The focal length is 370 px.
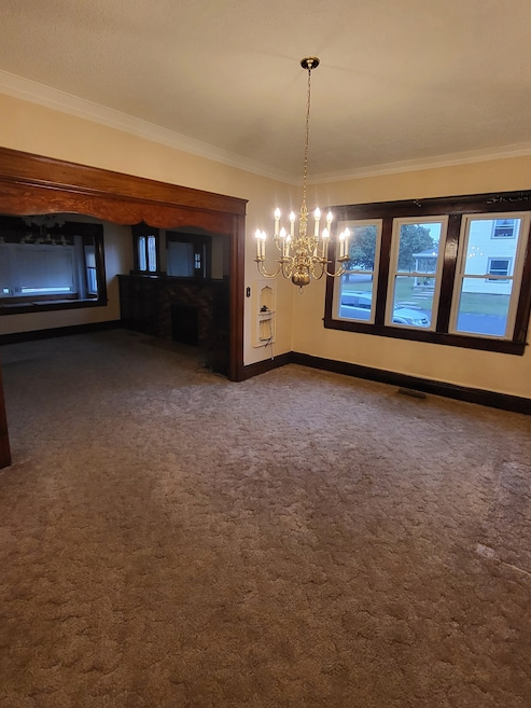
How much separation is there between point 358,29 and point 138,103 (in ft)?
5.93

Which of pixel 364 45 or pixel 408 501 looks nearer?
pixel 364 45

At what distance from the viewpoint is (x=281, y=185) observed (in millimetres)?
4815

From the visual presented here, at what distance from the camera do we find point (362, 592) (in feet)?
6.05

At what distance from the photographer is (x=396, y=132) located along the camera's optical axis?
328 cm

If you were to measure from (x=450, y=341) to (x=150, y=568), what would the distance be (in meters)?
3.81

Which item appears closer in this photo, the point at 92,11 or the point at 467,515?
the point at 92,11

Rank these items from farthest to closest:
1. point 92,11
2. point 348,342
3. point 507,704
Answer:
point 348,342, point 92,11, point 507,704

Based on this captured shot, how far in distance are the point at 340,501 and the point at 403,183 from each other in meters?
3.70

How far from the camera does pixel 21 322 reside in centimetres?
650

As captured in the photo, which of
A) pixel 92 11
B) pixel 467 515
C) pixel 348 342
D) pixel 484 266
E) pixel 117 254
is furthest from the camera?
pixel 117 254

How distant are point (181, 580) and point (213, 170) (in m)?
3.75

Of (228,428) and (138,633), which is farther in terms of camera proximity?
(228,428)

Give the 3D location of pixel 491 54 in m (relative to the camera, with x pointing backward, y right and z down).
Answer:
(-2.02, 1.30, -1.73)

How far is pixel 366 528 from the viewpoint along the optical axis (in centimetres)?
226

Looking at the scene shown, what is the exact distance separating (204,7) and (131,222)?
1.95m

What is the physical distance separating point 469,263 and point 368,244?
121 centimetres

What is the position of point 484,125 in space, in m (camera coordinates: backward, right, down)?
(-3.08, 1.89, -1.99)

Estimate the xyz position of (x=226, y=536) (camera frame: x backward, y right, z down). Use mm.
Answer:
(-2167, -226, 1037)

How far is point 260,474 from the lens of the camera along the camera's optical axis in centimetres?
276

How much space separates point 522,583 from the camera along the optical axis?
1918 mm

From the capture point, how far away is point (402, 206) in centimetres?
431

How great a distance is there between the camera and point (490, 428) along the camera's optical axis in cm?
359
